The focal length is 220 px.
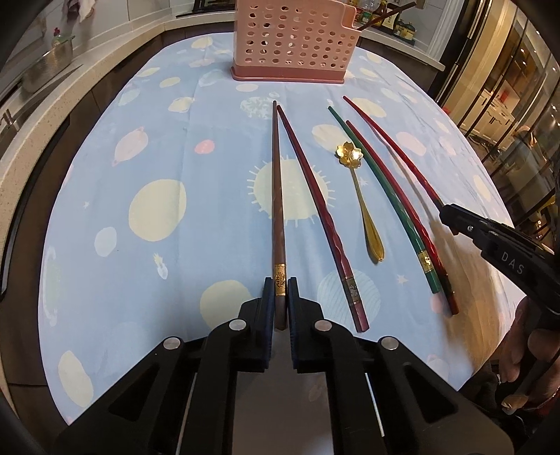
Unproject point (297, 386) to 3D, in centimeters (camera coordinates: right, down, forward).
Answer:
(1.0, 9.7, 10.4)

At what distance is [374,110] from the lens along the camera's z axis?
260mm

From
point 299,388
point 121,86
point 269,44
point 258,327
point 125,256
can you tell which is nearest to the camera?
point 258,327

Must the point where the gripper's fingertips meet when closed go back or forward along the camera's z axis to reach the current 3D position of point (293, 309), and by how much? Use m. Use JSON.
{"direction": "back", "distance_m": 0.042}

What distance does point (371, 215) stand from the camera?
6.68 inches

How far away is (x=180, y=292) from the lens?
0.122 meters

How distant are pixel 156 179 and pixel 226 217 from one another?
75mm

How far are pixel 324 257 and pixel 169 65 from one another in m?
0.417

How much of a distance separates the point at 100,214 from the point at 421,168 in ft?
1.113

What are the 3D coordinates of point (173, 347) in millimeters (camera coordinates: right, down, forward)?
(-37, 41, 59)

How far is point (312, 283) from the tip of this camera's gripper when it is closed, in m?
0.022

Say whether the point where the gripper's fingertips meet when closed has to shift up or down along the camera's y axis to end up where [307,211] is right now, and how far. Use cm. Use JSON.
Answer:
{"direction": "up", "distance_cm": 4.7}

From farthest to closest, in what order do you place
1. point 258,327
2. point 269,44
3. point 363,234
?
point 269,44, point 363,234, point 258,327

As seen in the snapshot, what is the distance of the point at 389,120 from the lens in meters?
0.253

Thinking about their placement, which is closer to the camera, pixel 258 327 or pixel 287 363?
pixel 258 327

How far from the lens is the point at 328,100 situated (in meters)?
0.249

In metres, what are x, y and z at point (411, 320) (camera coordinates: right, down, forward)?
(0.099, 0.071, 0.131)

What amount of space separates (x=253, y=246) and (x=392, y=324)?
11.5 cm

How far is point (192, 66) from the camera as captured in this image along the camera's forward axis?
271 millimetres

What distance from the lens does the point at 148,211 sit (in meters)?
0.144

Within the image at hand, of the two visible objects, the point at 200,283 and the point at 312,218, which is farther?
the point at 312,218

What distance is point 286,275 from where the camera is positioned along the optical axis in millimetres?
136

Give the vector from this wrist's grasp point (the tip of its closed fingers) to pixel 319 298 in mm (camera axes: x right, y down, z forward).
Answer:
(25, 11, 2)

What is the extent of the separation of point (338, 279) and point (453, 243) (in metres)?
0.144

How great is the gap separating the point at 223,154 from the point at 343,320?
164mm

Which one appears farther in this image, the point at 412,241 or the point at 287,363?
the point at 412,241

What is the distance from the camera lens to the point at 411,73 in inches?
28.78
